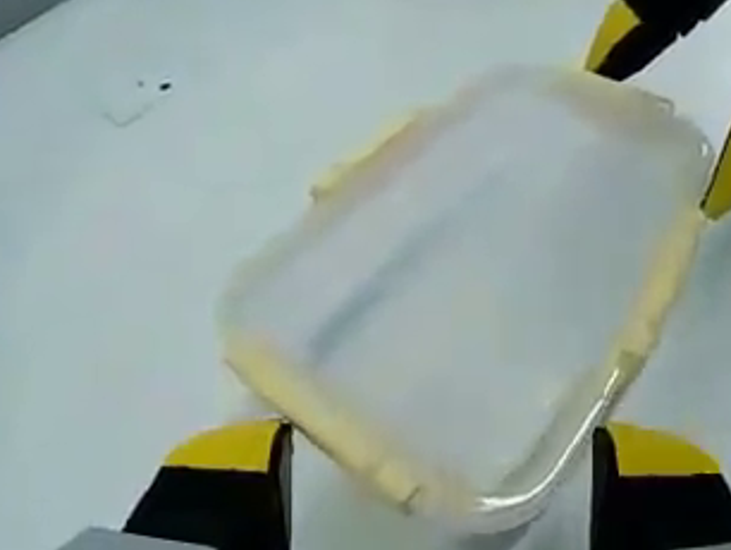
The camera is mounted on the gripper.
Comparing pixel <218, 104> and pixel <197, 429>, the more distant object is pixel <218, 104>.
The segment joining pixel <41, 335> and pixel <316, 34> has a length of 327 millimetres.
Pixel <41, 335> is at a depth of 237 millimetres.
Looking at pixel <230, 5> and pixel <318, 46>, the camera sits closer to pixel <318, 46>.
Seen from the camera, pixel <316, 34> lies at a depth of 407 millimetres.
